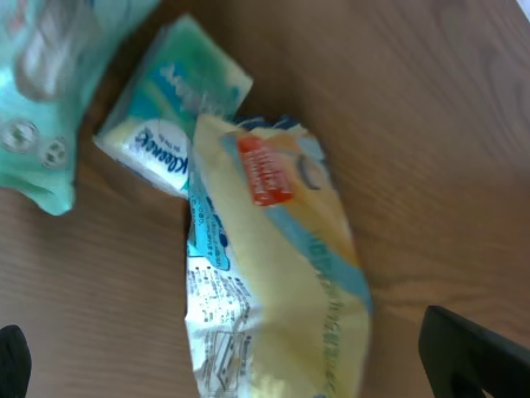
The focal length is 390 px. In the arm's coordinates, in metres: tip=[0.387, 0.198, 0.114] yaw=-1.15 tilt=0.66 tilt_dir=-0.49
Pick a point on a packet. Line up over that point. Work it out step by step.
Packet: pixel (188, 82)
Going straight down, the gripper lands at: (93, 270)
Offset right in the image ≈ 0.035 m
Offset up in the image ≈ 0.091 m
Image right, in the arm's axes = (cos(yaw), sin(yaw)) = (cos(-1.15), sin(-1.15)) = (0.408, -0.913)
Image up, in the arm's axes = (-sin(yaw), cos(yaw)) = (0.913, 0.408)
Move = offset right × image right + offset up × image up = 0.035 × (0.408, -0.913) + 0.091 × (0.913, 0.408) = (0.097, 0.005) m
Target = tip + move = (0.387, 0.198) + (0.097, 0.005) = (0.484, 0.203) m
Length of the move = √(0.097² + 0.005²) = 0.097 m
Lined up before the move (within 0.02 m)? 0.097 ≥ 0.02, so no
